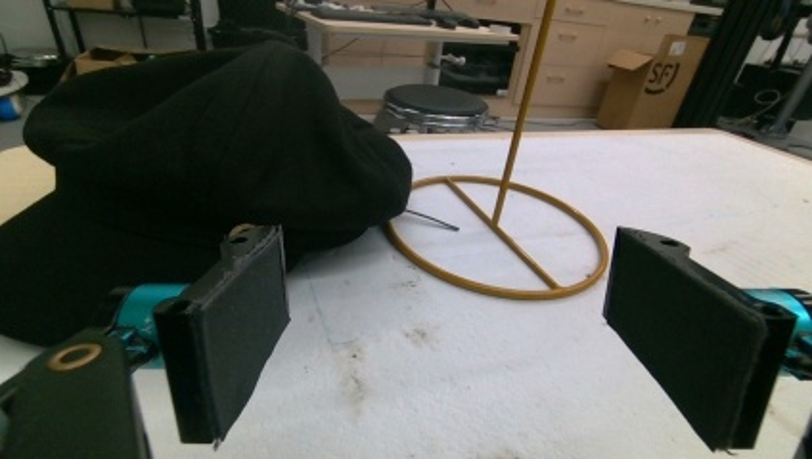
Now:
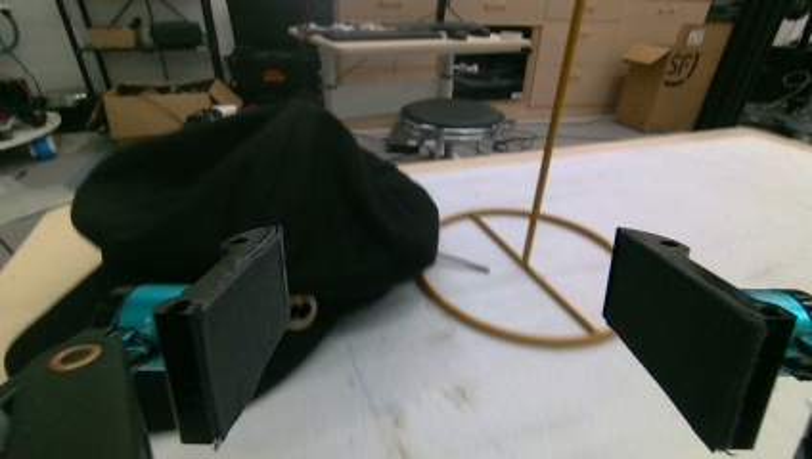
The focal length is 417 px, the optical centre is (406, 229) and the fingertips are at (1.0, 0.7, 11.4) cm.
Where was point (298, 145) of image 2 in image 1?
[270, 76]
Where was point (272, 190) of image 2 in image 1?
[240, 115]
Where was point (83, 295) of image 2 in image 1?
[32, 217]
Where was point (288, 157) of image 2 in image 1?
[259, 88]
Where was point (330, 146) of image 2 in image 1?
[304, 82]
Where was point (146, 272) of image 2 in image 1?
[103, 190]
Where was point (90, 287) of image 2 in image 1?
[41, 211]
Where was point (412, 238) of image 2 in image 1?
[383, 179]
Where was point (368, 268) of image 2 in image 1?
[335, 205]
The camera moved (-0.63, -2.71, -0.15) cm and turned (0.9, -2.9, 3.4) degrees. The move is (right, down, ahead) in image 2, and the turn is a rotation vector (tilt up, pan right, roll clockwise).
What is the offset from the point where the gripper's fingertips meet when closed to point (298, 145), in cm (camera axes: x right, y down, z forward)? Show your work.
Same point in image 1: (270, 76)
Lens distortion: small
With the camera's turn undone = (270, 76) rotated by (-0.9, 2.9, -3.4) degrees = (285, 93)
Shift in y = 93 - 145 = -52 px
Pixels from centre = 93 - 229 = -136 px
Depth = (focal length · move down - pixels from centre · move ahead) / shift = (417 · (-2.71) - (-136) · (-0.15)) / (-52) = (-1130.07 - 20.4) / (-52) = -1150.47 / (-52) = 22.1 cm
Right of the camera = (x - centre x) · depth / focal length = (298 - 406) · 22.1 / 417 = -5.7 cm
Down from the camera = (y - centre y) · depth / focal length = (145 - 229) · 22.1 / 417 = -4.5 cm
From the fingertips = (right, down, depth) - fingertips = (-5.7, -4.5, 22.1) - (1.0, 0.7, 11.4) = (-6.7, -5.2, 10.7) cm
Is that point where the fingertips would close? no
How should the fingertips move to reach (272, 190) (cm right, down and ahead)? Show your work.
Same point in image 1: (240, 115)
Lens distortion: small
With the camera's turn undone = (240, 115) rotated by (-0.9, 2.9, -3.4) degrees = (258, 133)
Shift in y = 133 - 190 = -57 px
Pixels from centre = 133 - 229 = -96 px
Depth = (focal length · move down - pixels from centre · move ahead) / shift = (417 · (-2.71) - (-96) · (-0.15)) / (-57) = (-1130.07 - 14.4) / (-57) = -1144.47 / (-57) = 20.1 cm
Right of the camera = (x - centre x) · depth / focal length = (272 - 406) · 20.1 / 417 = -6.5 cm
Down from the camera = (y - centre y) · depth / focal length = (190 - 229) · 20.1 / 417 = -1.9 cm
From the fingertips = (right, down, depth) - fingertips = (-6.5, -1.9, 20.1) - (1.0, 0.7, 11.4) = (-7.5, -2.6, 8.7) cm
Is that point where the fingertips would close? no
